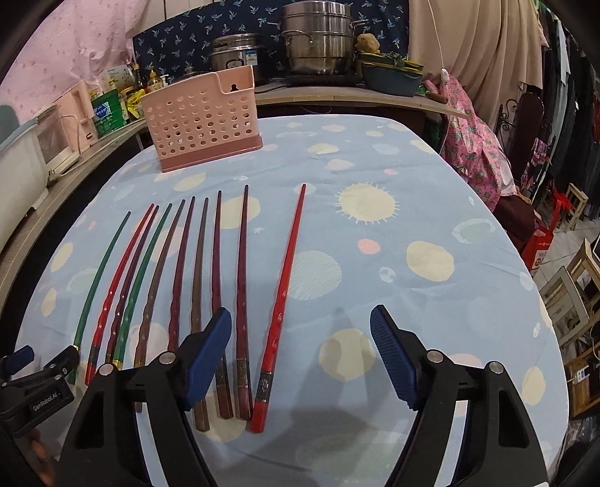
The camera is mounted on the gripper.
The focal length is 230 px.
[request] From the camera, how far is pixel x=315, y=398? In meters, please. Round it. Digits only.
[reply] 0.12
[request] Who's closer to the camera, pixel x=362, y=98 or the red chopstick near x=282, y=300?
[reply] red chopstick near x=282, y=300
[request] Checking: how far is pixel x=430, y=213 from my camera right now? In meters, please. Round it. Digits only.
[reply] 0.22
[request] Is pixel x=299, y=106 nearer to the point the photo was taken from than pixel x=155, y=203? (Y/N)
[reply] N.
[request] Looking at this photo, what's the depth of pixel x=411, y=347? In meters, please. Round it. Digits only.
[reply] 0.08
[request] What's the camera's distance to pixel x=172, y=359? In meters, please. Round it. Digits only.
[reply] 0.07
